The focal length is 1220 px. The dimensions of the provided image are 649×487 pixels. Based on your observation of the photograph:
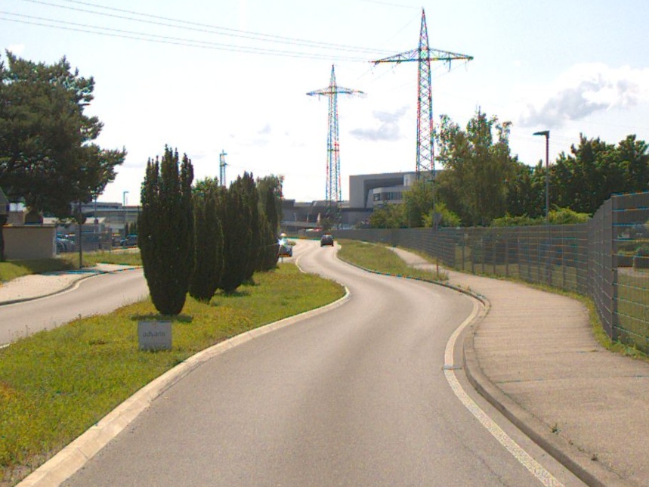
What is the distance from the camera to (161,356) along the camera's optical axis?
1667 cm

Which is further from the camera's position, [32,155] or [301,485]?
[32,155]

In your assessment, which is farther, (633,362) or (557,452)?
(633,362)

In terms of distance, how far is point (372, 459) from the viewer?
29.3 ft

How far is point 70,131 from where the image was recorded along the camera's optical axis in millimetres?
60267

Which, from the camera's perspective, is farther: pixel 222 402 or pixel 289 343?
pixel 289 343

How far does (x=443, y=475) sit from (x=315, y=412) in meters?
3.45

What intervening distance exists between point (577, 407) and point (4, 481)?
5324mm

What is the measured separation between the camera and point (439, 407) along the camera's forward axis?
473 inches

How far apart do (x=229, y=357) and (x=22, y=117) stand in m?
45.5

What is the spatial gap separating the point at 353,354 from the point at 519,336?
305cm

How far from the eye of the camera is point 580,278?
34.3 m

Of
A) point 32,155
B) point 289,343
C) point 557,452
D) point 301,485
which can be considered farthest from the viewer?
point 32,155

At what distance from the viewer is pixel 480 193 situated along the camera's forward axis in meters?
74.3

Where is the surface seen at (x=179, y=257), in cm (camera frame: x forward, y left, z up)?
(2474, 294, -27)

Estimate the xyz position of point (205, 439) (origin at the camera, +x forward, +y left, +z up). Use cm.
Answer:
(1000, 98, -153)

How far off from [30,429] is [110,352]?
7.66 m

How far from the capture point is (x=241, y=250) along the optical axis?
38522 millimetres

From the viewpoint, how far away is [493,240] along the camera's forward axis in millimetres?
52721

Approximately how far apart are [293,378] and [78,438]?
5.46 meters

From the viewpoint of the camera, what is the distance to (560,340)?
18.2 m

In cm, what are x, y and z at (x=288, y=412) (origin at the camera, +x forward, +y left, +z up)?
(1160, 33, -153)

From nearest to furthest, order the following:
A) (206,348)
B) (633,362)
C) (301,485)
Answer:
(301,485)
(633,362)
(206,348)
